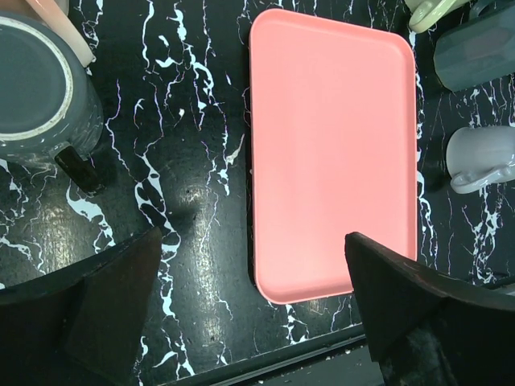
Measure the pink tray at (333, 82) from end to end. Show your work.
True span: about 31.0 cm
Endpoints: (331, 20), (337, 294)
Span in pixels = sqrt((337 - 331)^2 + (294 - 20)^2) = 274 px
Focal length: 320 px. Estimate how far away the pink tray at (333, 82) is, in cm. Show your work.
Depth = focal length * true span / span in pixels = 320 * 31.0 / 274 = 36.2 cm
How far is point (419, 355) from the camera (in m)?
0.083
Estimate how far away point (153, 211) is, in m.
0.291
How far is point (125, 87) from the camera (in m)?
0.280
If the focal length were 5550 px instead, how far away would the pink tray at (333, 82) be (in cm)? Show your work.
Depth = focal length * true span / span in pixels = 5550 * 31.0 / 274 = 627.9 cm
